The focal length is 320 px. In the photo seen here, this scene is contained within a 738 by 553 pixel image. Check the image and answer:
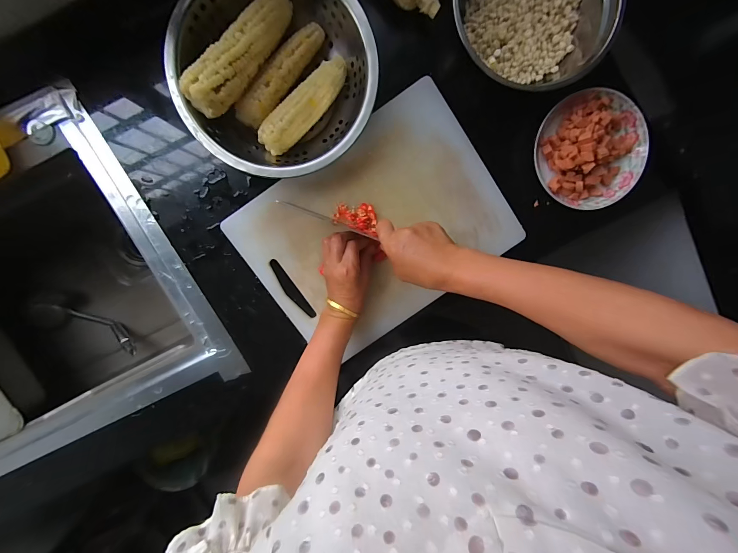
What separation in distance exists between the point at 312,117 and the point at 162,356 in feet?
1.654

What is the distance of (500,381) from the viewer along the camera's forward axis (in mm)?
226

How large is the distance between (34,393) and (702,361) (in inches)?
37.73

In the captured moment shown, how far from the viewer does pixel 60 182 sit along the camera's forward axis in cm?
65.4

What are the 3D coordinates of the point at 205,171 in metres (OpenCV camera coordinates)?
(-0.254, -0.163, 0.492)

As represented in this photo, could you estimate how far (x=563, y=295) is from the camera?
29.1 cm

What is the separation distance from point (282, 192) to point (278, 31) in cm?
21.2

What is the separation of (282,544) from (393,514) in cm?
6.3

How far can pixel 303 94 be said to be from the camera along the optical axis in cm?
43.7

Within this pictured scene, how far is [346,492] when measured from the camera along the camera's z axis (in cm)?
17.7

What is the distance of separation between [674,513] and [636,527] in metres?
0.015

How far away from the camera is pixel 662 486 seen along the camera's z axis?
0.128 metres

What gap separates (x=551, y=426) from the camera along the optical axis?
17.0 centimetres

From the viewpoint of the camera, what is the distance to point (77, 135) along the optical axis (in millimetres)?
483

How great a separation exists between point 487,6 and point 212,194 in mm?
502

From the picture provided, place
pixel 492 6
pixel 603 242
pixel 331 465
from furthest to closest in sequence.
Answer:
pixel 603 242
pixel 492 6
pixel 331 465

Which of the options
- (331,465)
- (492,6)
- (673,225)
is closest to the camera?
(331,465)

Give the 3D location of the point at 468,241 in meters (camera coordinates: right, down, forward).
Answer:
(0.158, -0.055, 0.502)

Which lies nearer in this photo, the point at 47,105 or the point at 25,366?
the point at 47,105

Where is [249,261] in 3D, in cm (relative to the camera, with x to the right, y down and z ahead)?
(-18.8, -2.3, 49.7)

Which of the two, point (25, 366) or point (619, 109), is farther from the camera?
point (25, 366)

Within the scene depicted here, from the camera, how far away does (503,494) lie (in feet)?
0.489

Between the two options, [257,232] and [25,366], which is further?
[25,366]
